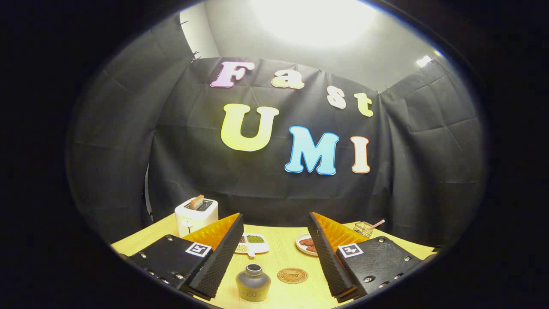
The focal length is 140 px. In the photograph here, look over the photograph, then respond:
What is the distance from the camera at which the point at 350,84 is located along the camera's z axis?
99.4 cm

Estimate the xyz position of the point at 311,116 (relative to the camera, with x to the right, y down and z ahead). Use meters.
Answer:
(0.209, -0.315, 0.834)

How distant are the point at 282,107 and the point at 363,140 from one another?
644 mm

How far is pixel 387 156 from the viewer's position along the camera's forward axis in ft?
2.89

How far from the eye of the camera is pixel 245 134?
28.87 inches

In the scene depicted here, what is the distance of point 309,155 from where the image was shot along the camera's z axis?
2.565ft

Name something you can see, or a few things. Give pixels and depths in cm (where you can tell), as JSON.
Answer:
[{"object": "light wooden table", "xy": [283, 250], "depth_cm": 43.3}, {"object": "squat dark bottle", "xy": [253, 283]}, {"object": "round coaster", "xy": [293, 275]}, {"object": "white toaster", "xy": [195, 216], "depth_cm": 34.4}, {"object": "wire basket", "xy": [363, 228]}, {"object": "bright ceiling light", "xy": [315, 19]}]

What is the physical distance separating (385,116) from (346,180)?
32.44 inches

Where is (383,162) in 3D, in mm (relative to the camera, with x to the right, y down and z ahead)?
(829, 21, 884)

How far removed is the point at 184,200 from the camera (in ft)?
2.05

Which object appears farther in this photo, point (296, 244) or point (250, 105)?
point (250, 105)

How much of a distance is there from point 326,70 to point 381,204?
4.600 feet

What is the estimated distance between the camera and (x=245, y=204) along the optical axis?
2.289 ft

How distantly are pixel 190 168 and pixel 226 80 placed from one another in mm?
702

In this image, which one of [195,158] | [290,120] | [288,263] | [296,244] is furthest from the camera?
[290,120]

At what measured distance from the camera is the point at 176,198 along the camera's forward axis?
2.014 ft

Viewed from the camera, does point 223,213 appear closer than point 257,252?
No

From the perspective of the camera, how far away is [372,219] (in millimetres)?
831
